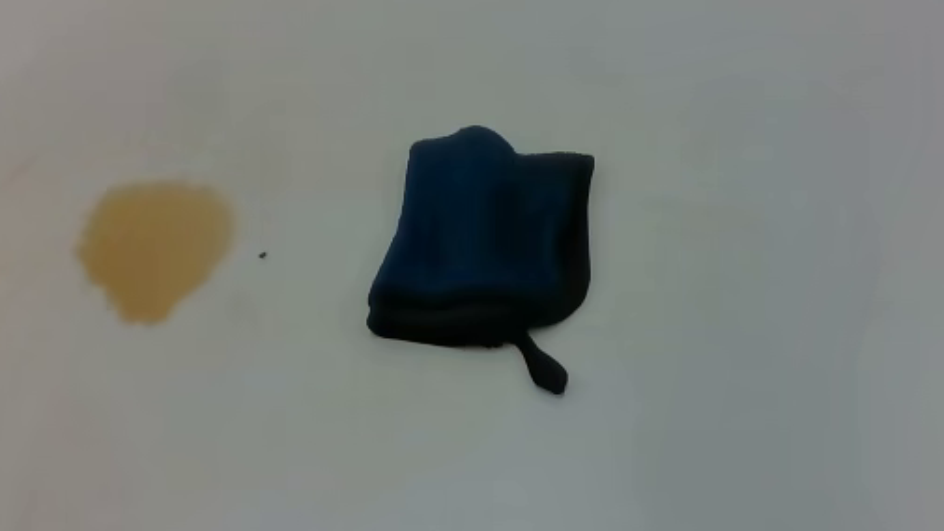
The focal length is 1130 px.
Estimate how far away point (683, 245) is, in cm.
57.3
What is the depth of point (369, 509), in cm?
51.0
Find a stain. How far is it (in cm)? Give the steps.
Pixel: (157, 236)
Edge pixels: (102, 287), (207, 188)
Size in pixels = sqrt((207 - 102)^2 + (287 - 188)^2) = 144 px
Real size ≈ 7.8 cm
Distance from the camera = focal length * real size / size in pixels = 1130 * 7.8 / 144 = 61.2 cm
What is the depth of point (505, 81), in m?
0.649
